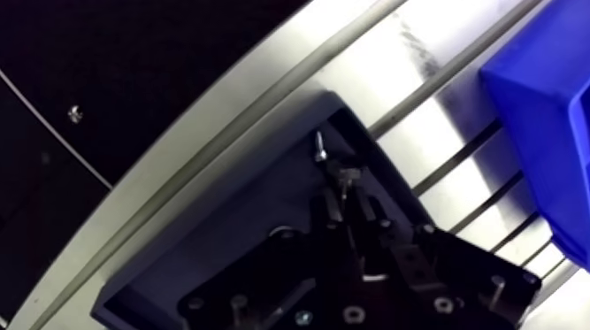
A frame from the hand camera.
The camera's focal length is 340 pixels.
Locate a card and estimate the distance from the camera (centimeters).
I can't find the card in this picture.
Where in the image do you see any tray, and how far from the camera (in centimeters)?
(x=238, y=225), 18.9 centimetres
